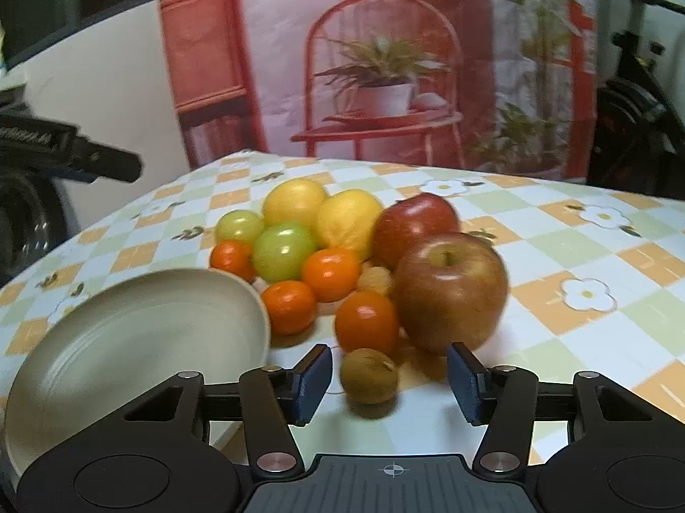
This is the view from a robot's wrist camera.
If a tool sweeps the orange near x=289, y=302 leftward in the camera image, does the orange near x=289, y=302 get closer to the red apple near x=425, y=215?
no

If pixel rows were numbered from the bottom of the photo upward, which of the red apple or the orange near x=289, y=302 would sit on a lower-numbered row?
the orange

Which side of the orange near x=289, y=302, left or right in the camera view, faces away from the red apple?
left

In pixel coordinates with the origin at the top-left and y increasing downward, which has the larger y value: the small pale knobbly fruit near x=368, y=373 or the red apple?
the small pale knobbly fruit

